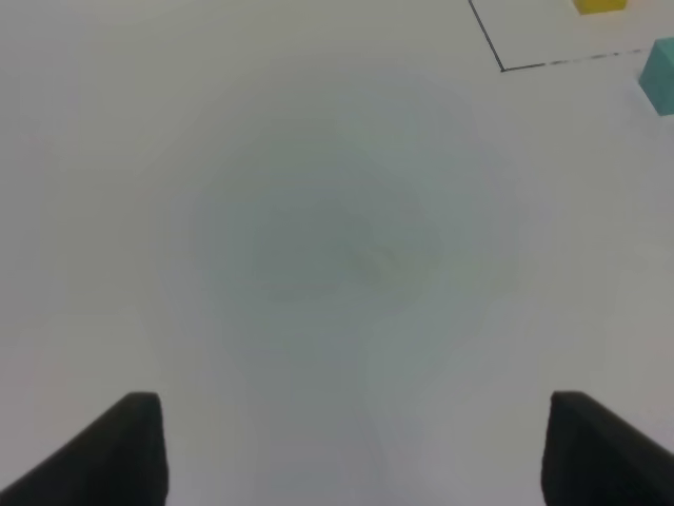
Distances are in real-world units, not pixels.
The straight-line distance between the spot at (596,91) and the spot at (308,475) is 0.368 meters.
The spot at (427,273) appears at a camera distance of 0.407 meters.
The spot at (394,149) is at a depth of 0.469 meters.
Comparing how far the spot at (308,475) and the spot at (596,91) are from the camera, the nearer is the spot at (308,475).
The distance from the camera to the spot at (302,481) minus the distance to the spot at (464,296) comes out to -0.065 meters.
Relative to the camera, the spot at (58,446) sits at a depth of 0.343 meters.
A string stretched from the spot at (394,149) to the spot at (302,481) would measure 0.245 meters.
